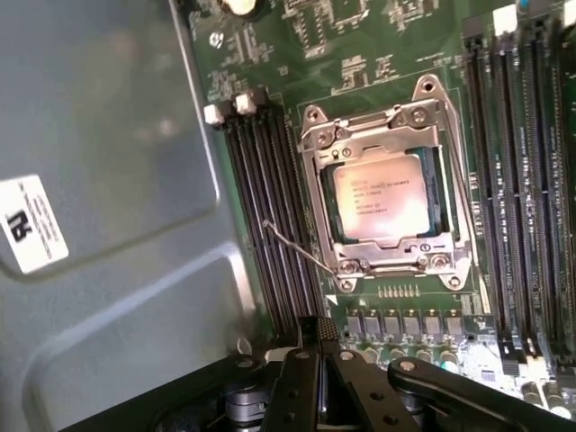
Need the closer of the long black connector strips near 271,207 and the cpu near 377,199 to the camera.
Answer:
the cpu
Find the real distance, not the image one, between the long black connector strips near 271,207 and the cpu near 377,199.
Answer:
about 6.2 centimeters
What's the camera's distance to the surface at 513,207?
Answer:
about 15.4 centimeters
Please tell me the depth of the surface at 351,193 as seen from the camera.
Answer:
about 17.6 centimeters
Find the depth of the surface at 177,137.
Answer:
about 18.4 centimeters
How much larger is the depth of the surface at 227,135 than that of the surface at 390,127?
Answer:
about 3.3 centimeters
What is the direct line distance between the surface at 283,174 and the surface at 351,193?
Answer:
about 4.0 centimeters
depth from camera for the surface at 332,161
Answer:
about 17.6 centimeters
